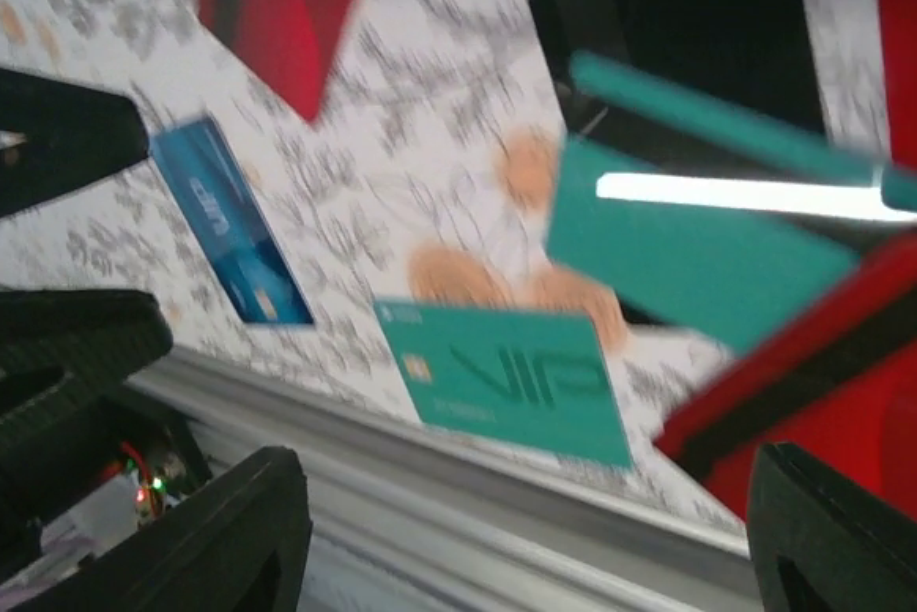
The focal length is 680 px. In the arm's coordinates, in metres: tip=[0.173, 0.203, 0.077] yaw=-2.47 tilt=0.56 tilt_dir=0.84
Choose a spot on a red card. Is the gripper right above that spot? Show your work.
Red card: at (916, 382)
Spot straight below the gripper: (712, 253)
Gap right in the picture ≈ 0.044 m
Gap up in the picture ≈ -0.016 m
Picture right, in the arm's axes = (cos(yaw), sin(yaw)) = (cos(-2.47), sin(-2.47)) = (-0.783, -0.622)
Picture up, in the arm's axes = (-sin(yaw), cos(yaw)) = (0.622, -0.783)
Move = gap right × picture right + gap up × picture up = 0.044 × (-0.783, -0.622) + (-0.016) × (0.622, -0.783) = (-0.044, -0.015) m
New position = tip + move = (0.173, 0.203) + (-0.044, -0.015) = (0.129, 0.188) m
Distance to move = √((-0.044)² + (-0.015)²) = 0.046 m
Lined up (within 0.02 m)? 0.046 ≥ 0.02, so no
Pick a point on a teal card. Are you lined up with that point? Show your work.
Teal card: at (503, 371)
Spot straight below the gripper: (712, 253)
Gap right in the picture ≈ -0.059 m
Gap up in the picture ≈ -0.062 m
Picture right, in the arm's axes = (cos(yaw), sin(yaw)) = (cos(-2.47), sin(-2.47)) = (-0.783, -0.622)
Picture up, in the arm's axes = (-sin(yaw), cos(yaw)) = (0.622, -0.783)
Move = gap right × picture right + gap up × picture up = -0.059 × (-0.783, -0.622) + (-0.062) × (0.622, -0.783) = (0.008, 0.085) m
New position = tip + move = (0.173, 0.203) + (0.008, 0.085) = (0.181, 0.288) m
Distance to move = √(0.008² + 0.085²) = 0.085 m
Lined up (within 0.02 m)? 0.085 ≥ 0.02, so no
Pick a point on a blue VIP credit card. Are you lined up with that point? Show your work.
Blue VIP credit card: at (193, 155)
Spot straight below the gripper: (712, 253)
Gap right in the picture ≈ -0.192 m
Gap up in the picture ≈ -0.018 m (measured in the arm's xy plane; from this camera angle, the point appears above the landing spot)
Picture right, in the arm's axes = (cos(yaw), sin(yaw)) = (cos(-2.47), sin(-2.47)) = (-0.783, -0.622)
Picture up, in the arm's axes = (-sin(yaw), cos(yaw)) = (0.622, -0.783)
Move = gap right × picture right + gap up × picture up = -0.192 × (-0.783, -0.622) + (-0.018) × (0.622, -0.783) = (0.139, 0.134) m
New position = tip + move = (0.173, 0.203) + (0.139, 0.134) = (0.312, 0.337) m
Distance to move = √(0.139² + 0.134²) = 0.193 m
Lined up (within 0.02 m)? 0.193 ≥ 0.02, so no
